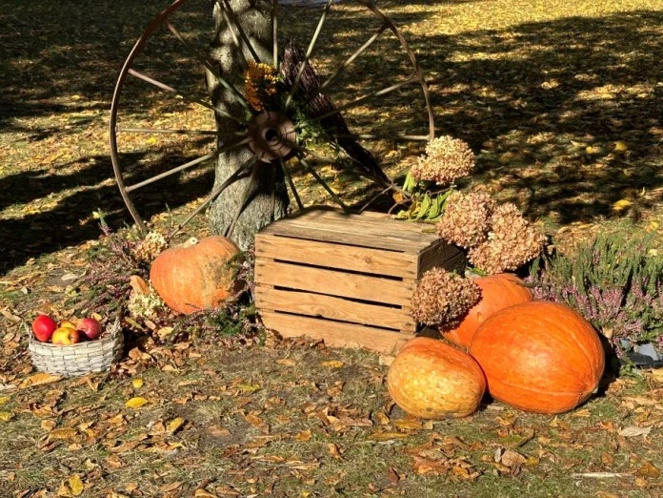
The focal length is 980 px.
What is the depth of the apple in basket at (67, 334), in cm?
484.8
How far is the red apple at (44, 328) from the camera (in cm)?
487.5
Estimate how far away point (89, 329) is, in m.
4.934
